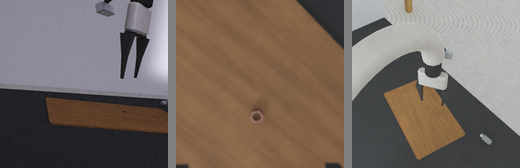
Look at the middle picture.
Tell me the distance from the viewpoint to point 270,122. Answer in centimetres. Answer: The depth is 25.4 cm.
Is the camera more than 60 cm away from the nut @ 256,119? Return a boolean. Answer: false
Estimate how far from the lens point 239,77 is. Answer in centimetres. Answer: I'd estimate 24.4 cm.
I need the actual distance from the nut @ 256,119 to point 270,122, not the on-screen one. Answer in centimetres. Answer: My estimate is 1.1 cm.
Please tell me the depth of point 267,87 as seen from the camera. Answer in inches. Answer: Point 267,87 sits about 9.7 in away.
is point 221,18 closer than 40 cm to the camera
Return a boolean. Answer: true
